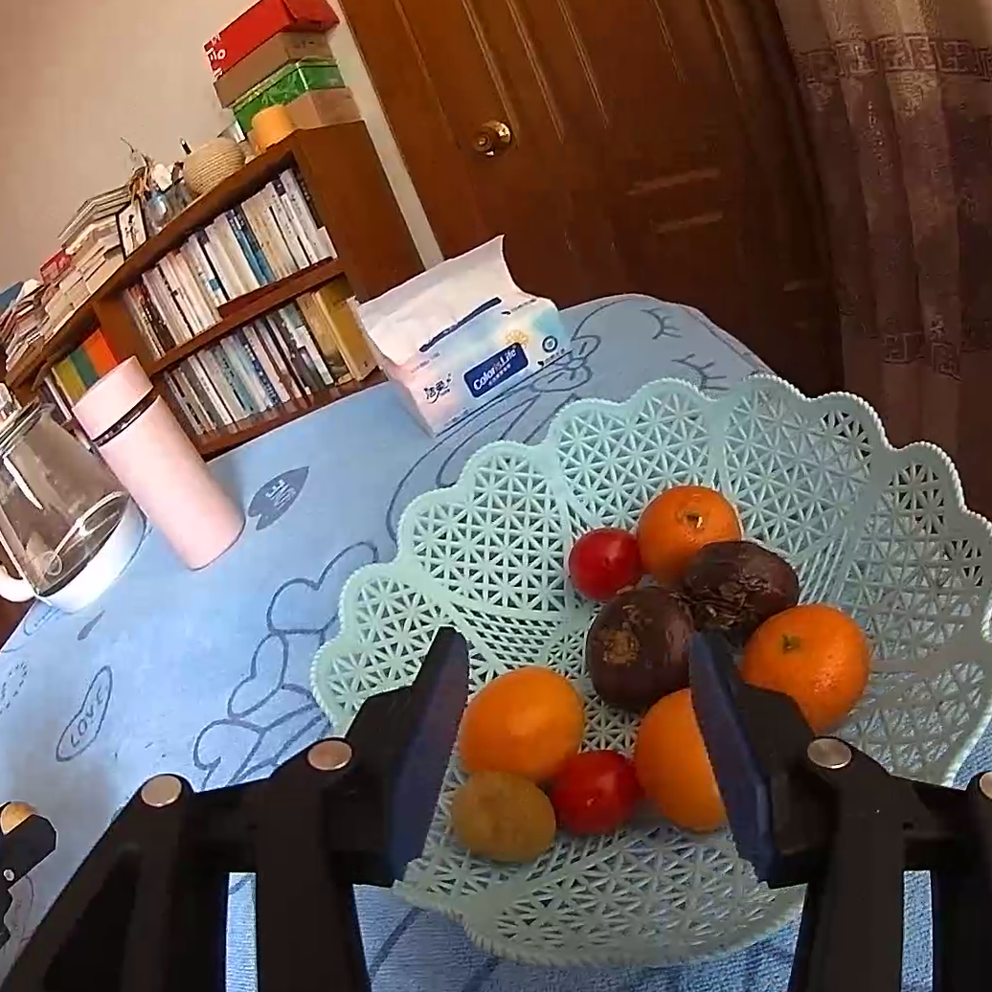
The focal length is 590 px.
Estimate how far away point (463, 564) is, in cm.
24.4
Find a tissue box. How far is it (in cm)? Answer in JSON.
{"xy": [455, 336], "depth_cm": 41.5}
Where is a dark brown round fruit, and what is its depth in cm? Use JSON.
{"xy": [641, 635], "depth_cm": 18.3}
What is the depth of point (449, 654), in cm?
10.6
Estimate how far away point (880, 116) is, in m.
0.544
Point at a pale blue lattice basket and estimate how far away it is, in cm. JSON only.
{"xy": [875, 527], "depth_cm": 18.4}
